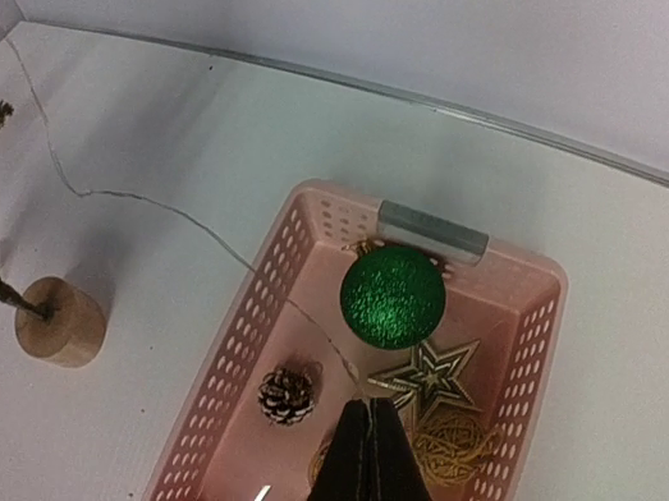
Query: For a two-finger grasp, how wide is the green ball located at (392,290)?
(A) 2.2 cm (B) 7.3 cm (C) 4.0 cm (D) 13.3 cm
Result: B
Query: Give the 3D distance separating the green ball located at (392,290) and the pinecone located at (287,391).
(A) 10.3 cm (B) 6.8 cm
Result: A
